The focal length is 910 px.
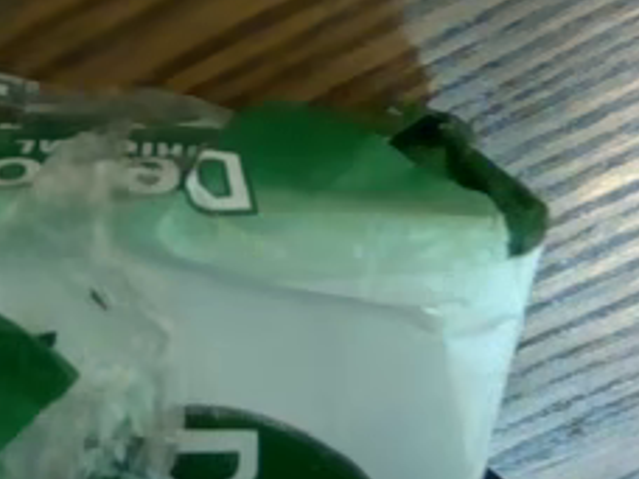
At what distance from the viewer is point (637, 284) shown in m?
0.097

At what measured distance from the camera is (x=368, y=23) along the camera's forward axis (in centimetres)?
7.8

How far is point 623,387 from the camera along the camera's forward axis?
104 mm

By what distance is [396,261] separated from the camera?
0.063 meters

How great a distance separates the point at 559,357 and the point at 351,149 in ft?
0.135

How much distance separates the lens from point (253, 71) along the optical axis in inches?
3.08

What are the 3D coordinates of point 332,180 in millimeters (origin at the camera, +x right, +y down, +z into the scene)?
(1, -4, 65)

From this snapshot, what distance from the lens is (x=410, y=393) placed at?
0.220ft

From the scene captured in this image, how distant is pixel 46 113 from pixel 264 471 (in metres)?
0.033

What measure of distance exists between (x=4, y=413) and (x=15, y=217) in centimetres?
1.4

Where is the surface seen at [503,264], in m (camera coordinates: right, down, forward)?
(0.012, 0.001, 0.065)

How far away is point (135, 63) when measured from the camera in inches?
2.98

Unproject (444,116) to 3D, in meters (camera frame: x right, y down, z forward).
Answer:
(0.010, -0.010, 0.078)

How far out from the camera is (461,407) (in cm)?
6.9

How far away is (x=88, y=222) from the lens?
0.060 m

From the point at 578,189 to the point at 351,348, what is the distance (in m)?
0.035
